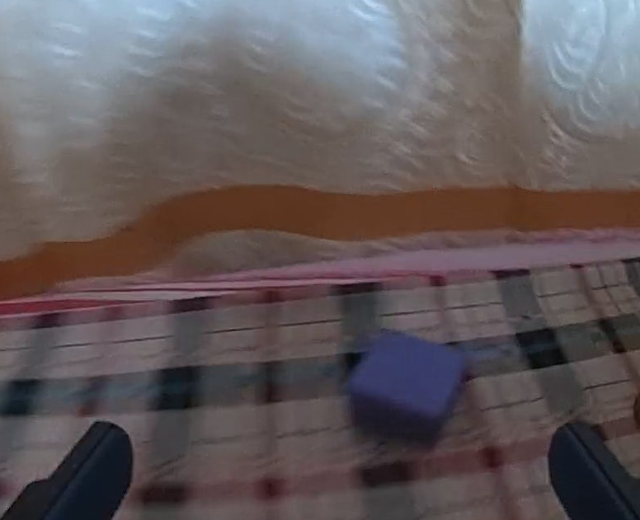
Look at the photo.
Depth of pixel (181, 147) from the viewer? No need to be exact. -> 0.26 m
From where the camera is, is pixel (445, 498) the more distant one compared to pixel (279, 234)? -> no
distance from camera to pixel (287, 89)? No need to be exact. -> 0.24 m
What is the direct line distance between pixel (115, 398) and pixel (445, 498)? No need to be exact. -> 0.15 m
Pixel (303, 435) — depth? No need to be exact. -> 0.19 m
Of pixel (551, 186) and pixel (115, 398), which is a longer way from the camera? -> pixel (551, 186)
